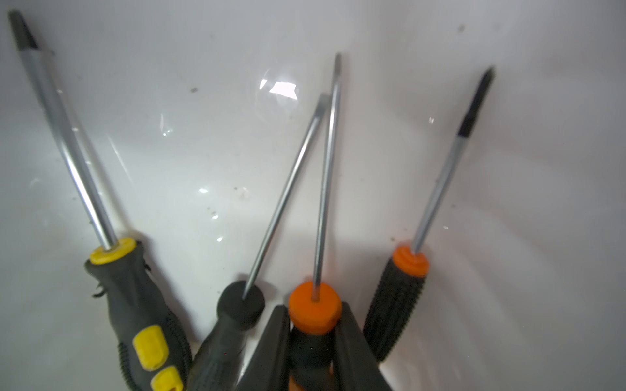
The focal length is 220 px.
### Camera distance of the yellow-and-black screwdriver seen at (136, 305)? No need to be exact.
Approx. 0.09 metres.

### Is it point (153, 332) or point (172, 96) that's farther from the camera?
Point (153, 332).

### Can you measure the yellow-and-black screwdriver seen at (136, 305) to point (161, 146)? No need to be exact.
Approx. 0.06 metres.

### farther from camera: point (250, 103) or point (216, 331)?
Point (216, 331).

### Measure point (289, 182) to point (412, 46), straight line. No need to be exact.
Approx. 0.05 metres.

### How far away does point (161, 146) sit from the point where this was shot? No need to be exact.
Approx. 0.07 metres.

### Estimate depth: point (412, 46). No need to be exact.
Approx. 0.06 metres.

